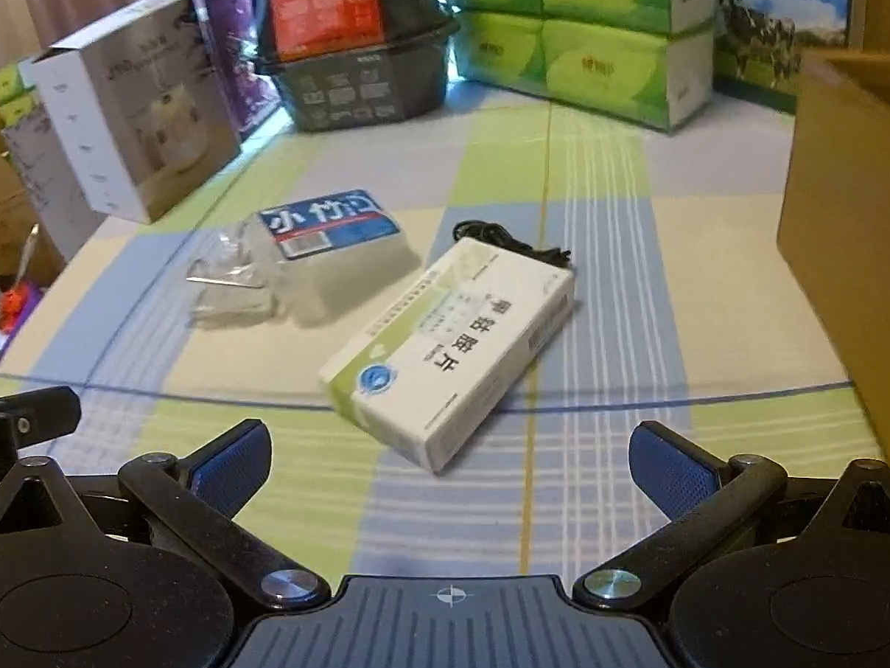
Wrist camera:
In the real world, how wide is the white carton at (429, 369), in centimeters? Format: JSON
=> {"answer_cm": 7.3}
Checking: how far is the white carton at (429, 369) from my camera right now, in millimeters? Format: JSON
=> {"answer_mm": 248}
